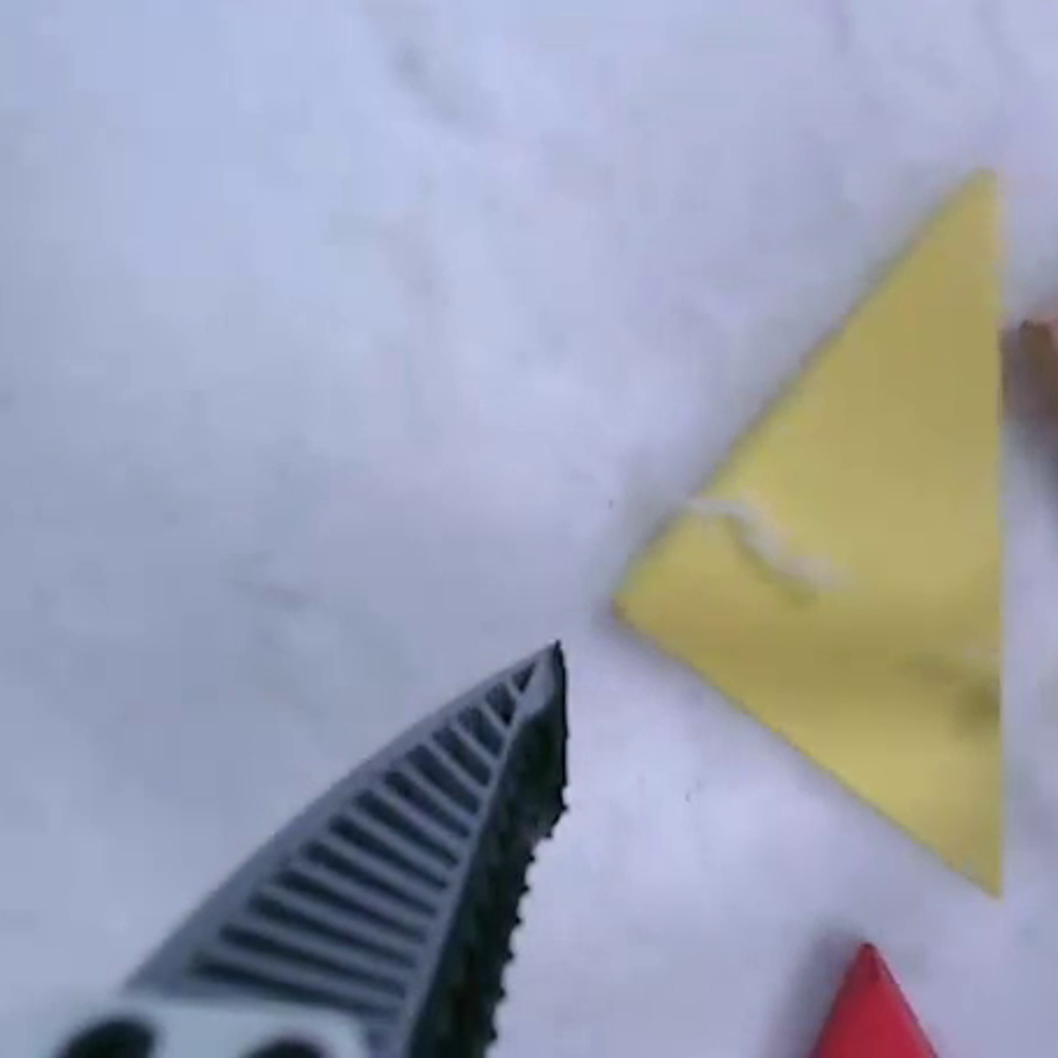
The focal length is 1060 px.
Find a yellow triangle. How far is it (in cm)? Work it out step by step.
Position in the image: (861, 573)
Opposite edges: (659, 533), (1003, 533)
Apparent size = 1003 - 659 = 344 px
Real size ≈ 4.0 cm
Distance from the camera = focal length × real size / apparent size = 1060 × 4.0 / 344 = 12.3 cm
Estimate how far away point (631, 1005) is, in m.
0.16
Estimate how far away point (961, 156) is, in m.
0.12
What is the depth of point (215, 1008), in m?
0.08
